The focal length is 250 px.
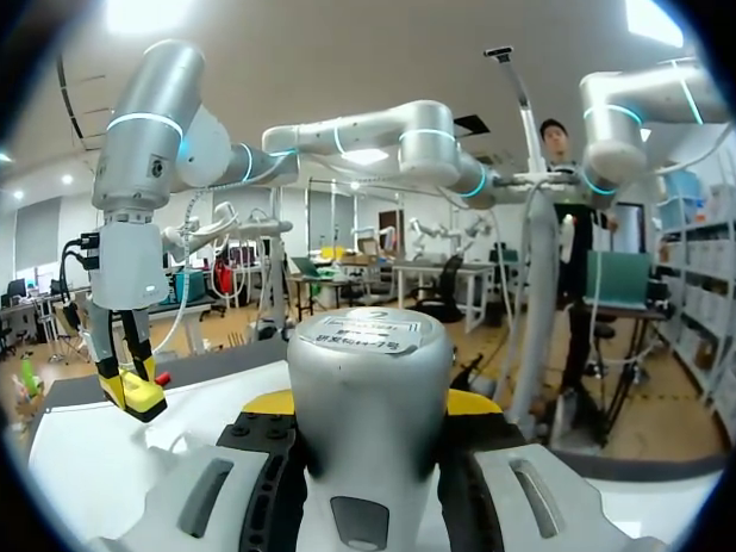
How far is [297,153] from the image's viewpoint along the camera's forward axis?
1.889 ft

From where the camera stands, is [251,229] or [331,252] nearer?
[251,229]

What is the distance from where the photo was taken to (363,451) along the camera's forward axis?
60 millimetres

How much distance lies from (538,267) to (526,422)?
24.70 inches

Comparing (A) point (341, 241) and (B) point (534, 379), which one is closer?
(B) point (534, 379)

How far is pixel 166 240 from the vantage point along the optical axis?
3.445 feet

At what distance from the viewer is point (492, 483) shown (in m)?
0.04

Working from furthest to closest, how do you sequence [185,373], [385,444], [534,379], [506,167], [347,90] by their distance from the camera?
[506,167]
[347,90]
[534,379]
[185,373]
[385,444]

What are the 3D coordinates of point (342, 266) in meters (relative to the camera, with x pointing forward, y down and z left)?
(4.483, -0.170, 0.455)

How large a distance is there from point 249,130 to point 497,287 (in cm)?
447.1

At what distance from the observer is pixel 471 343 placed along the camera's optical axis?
2.40 meters

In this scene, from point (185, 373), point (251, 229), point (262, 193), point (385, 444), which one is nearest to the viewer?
point (385, 444)

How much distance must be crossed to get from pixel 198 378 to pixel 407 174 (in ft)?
1.92

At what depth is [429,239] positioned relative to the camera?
153.50 inches

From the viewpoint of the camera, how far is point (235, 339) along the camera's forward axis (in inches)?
98.73

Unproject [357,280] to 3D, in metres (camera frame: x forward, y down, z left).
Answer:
(2.152, 0.041, 0.086)

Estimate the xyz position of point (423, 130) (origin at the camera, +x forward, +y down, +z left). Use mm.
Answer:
(447, -299, -110)

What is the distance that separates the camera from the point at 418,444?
0.206 ft

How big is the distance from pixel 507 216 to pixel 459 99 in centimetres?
260.2

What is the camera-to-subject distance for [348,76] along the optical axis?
1850 mm

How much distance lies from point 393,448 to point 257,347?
563mm

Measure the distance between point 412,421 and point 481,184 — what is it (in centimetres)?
70.1

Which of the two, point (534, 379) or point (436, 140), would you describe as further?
point (534, 379)
